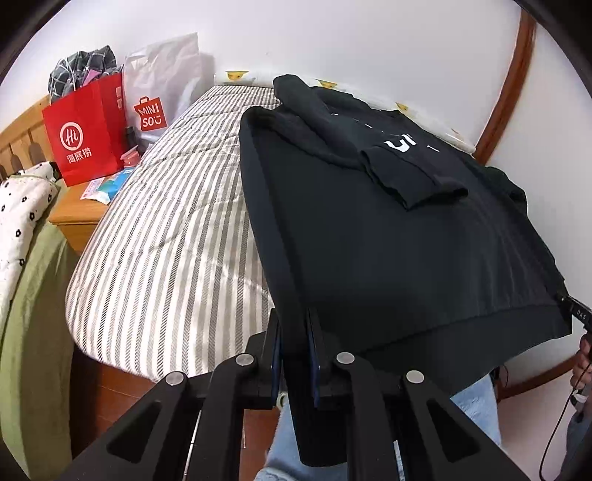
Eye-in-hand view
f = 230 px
Q1. How far away from the viewer does the striped quilt near x=166, y=229 sit, in inches? Roughly is fine.
A1. 6 inches.

Q2. If you measured from the camera, how much farther would the black sweatshirt near x=389, y=236 be than the spot at pixel x=135, y=347, in inches? Roughly is fine.
A2. 3 inches.

Q3. Compared to the spot at pixel x=324, y=435, how much farther from the lens is the white Miniso bag near x=159, y=88, in inches? Roughly is fine.
A3. 11 inches.

Q4. Give me the direct distance from the black sweatshirt near x=389, y=236 to the striped quilt near x=166, y=229. I need it in inches. Roughly is fine.
A4. 7 inches.

Q5. Can you tell if the spot at pixel x=202, y=243 is more than 10 inches away from the camera? (yes/no)
A5. No.

